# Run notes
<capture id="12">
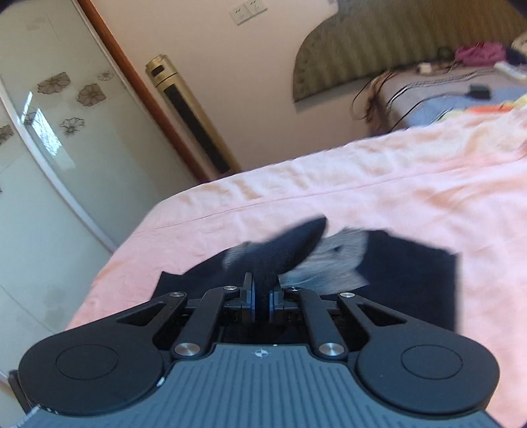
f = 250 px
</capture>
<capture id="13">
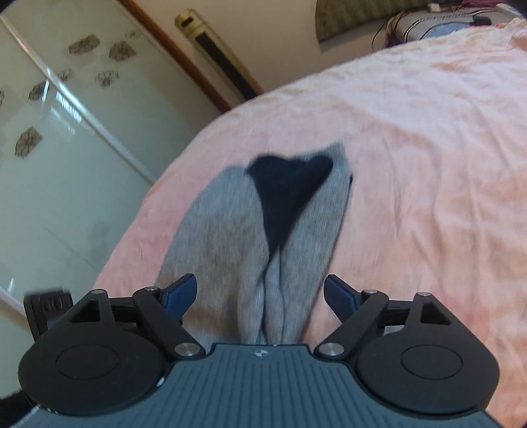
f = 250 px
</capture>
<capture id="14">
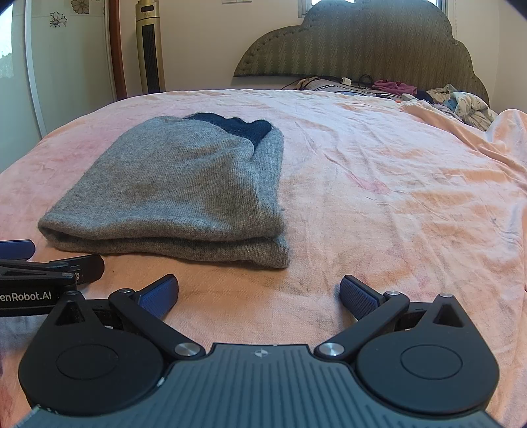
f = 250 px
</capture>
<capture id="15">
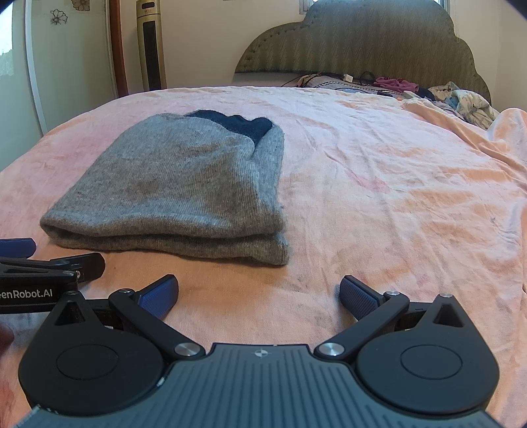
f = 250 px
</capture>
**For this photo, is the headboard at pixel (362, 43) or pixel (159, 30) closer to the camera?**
pixel (159, 30)

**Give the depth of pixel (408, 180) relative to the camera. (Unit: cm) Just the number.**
22.8

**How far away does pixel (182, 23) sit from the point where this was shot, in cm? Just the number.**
98.7

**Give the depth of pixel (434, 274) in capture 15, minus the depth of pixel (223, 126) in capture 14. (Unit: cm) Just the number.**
-14.8

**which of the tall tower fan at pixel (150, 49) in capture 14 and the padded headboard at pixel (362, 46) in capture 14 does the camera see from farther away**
padded headboard

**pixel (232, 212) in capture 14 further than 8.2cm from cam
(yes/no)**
Yes.

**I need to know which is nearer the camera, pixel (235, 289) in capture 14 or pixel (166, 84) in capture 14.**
pixel (235, 289) in capture 14

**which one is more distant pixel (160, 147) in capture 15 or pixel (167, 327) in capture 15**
pixel (160, 147) in capture 15

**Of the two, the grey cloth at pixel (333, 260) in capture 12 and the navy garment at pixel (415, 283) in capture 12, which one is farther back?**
grey cloth

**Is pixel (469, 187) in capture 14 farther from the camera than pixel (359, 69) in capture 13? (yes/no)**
No.

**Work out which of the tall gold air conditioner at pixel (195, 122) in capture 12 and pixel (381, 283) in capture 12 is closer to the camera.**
pixel (381, 283) in capture 12

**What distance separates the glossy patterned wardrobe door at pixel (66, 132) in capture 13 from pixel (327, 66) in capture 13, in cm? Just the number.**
126.2

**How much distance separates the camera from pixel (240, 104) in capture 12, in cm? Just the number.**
112.8

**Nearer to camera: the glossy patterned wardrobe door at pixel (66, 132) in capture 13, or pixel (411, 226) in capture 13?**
pixel (411, 226) in capture 13

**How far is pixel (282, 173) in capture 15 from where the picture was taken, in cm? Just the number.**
23.9

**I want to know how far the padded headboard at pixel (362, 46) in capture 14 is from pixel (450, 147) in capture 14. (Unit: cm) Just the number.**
118.4

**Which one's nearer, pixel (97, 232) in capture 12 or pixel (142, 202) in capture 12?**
pixel (97, 232) in capture 12

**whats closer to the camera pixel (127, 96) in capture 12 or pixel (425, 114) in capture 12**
pixel (425, 114) in capture 12

